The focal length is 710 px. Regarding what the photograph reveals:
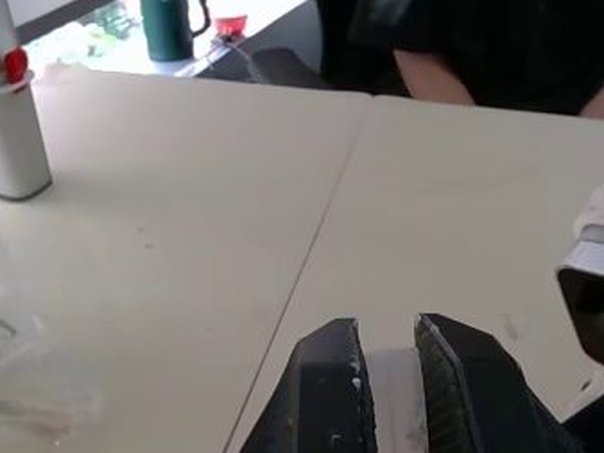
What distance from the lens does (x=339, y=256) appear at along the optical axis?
1.683 feet

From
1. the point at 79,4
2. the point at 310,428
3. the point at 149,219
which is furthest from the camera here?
the point at 79,4

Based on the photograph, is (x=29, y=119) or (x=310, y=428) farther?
(x=29, y=119)

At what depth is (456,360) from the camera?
0.080 meters

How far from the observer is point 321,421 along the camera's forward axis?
0.070 metres

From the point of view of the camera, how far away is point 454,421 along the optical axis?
0.073 meters

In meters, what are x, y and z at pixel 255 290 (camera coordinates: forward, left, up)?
(0.481, 0.032, -0.044)

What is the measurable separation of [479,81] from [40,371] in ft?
2.433

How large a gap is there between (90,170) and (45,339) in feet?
0.712

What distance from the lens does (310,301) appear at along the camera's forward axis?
472 millimetres

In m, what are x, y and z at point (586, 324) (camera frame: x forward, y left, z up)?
(0.181, -0.074, -0.026)

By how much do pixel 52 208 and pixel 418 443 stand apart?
0.522 metres

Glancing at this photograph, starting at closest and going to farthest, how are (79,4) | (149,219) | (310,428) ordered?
(310,428) < (149,219) < (79,4)

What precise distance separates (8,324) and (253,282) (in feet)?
0.519

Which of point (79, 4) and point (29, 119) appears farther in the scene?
point (79, 4)

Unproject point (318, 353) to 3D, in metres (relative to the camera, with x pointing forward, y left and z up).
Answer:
(0.083, -0.002, -0.015)

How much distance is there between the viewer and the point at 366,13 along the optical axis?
0.974 metres

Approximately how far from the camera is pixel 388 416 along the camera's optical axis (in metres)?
0.089

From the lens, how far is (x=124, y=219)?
55.2cm

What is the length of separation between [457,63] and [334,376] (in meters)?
0.948

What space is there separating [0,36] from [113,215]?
0.149m

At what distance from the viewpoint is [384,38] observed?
964 millimetres
